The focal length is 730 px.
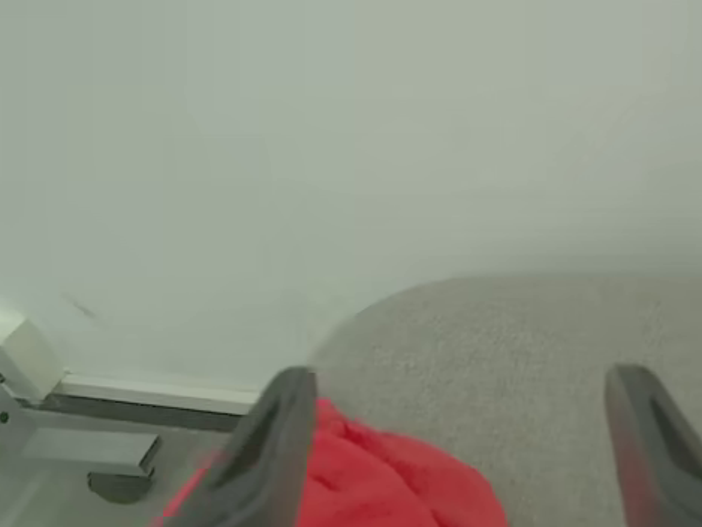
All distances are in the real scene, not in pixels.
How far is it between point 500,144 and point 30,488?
2.109 ft

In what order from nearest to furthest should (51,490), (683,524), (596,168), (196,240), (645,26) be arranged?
(683,524) < (645,26) < (596,168) < (196,240) < (51,490)

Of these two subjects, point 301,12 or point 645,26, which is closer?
point 645,26

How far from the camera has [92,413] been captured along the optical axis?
2.744 feet

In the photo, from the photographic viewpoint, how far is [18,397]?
830mm

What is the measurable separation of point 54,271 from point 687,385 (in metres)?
0.640

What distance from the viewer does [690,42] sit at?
0.393 metres

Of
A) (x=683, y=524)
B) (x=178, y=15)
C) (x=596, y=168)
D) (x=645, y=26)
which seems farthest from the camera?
(x=178, y=15)

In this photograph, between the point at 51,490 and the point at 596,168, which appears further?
the point at 51,490

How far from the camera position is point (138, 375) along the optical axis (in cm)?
81.0

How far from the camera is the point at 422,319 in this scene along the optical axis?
1.281 ft

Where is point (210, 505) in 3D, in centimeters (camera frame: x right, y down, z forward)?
(-1.6, 2.8, 8.3)

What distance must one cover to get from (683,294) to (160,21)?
1.282 ft

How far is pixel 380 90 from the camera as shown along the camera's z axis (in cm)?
49.3

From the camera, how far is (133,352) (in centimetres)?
78.5

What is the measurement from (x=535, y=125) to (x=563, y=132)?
18 millimetres

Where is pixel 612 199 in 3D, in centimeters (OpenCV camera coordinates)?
(16.8, -4.2, 46.1)

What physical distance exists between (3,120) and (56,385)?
12.63 inches

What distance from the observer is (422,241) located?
546 millimetres

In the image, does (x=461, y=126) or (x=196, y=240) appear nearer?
(x=461, y=126)

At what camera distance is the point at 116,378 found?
831 millimetres

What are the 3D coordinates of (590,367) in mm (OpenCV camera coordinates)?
(105, 45, 309)

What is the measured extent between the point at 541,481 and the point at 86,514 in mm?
636
